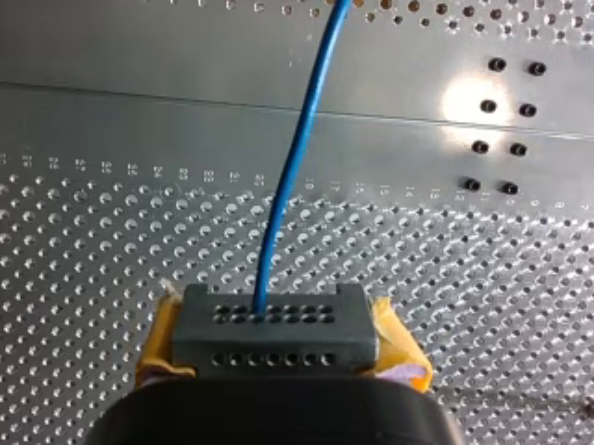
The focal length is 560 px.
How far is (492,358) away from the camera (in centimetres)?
49.6

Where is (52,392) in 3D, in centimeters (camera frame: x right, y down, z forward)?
(-21.5, 15.0, 48.0)

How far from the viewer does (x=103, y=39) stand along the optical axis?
40.3 centimetres

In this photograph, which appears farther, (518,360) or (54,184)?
(518,360)

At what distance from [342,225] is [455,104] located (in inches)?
4.90

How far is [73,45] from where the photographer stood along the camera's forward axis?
0.403 metres

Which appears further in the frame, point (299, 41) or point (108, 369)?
point (108, 369)

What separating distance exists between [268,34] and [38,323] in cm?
30.2

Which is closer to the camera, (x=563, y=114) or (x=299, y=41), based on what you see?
(x=299, y=41)

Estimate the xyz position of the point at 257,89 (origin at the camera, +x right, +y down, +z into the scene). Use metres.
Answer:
(-0.030, -0.099, 0.420)

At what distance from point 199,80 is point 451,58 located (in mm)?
186

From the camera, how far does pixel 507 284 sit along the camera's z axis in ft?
1.563

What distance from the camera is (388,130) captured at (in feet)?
1.426

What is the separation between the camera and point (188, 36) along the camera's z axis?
0.407 meters

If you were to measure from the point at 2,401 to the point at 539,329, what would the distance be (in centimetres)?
47.3

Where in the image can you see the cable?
(296, 158)

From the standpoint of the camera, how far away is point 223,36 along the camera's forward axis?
1.339 feet

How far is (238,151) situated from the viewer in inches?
17.00
